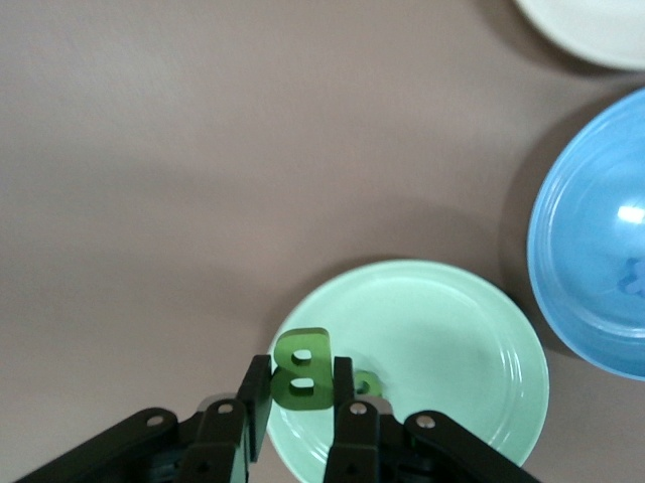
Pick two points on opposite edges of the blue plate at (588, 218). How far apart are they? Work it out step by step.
True size ≈ 15.3 cm
Edge pixels: (586, 126), (586, 359)
Size in pixels = 359 - 126 = 233 px
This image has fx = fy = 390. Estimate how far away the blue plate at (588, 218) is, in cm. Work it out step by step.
Distance from the camera = focal length × true size / size in pixels = 390 × 15.3 / 233 = 25.6 cm
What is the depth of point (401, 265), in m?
0.252
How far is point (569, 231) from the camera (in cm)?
26.5
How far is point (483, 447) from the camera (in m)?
0.099
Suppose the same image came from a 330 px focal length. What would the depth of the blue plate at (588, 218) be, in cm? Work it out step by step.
Distance from the camera = focal length × true size / size in pixels = 330 × 15.3 / 233 = 21.7 cm
